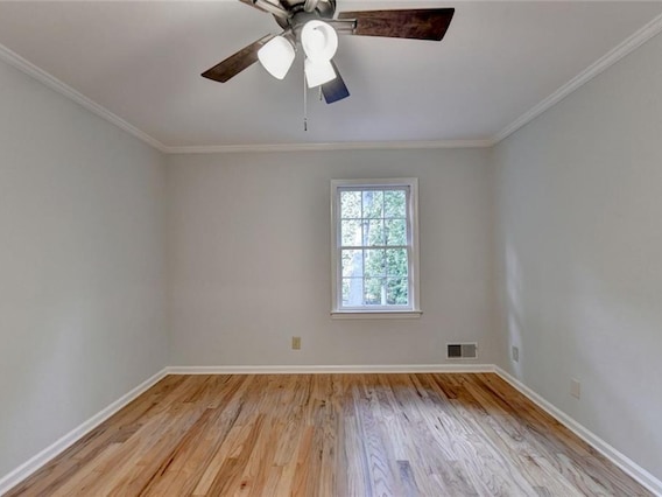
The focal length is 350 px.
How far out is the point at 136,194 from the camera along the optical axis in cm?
320

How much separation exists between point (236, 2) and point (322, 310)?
284 cm

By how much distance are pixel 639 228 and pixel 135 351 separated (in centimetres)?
380

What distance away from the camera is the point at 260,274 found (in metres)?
3.75

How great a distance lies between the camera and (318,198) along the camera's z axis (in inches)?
149

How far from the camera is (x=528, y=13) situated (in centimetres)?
174

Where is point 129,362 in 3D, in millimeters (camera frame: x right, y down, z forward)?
(-1790, 1009, 3045)

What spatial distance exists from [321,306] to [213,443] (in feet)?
5.63

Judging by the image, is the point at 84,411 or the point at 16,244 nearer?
the point at 16,244

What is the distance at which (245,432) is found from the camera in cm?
250

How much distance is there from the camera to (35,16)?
162cm

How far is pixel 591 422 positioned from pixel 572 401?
188 mm

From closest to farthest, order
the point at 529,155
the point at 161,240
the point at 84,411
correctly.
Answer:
the point at 84,411
the point at 529,155
the point at 161,240

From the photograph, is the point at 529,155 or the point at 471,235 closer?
the point at 529,155

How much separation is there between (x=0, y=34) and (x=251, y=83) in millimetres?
1313

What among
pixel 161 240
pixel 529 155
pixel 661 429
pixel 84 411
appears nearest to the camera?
pixel 661 429

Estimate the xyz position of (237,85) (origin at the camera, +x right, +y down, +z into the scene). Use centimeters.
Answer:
(-64, -111, 236)

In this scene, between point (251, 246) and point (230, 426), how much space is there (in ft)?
5.85

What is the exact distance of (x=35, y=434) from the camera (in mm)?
2049

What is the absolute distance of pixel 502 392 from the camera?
10.6ft

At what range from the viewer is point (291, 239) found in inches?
148

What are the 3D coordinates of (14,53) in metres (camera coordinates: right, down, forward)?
(-1.77, -1.09, 1.89)

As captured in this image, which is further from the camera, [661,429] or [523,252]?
[523,252]
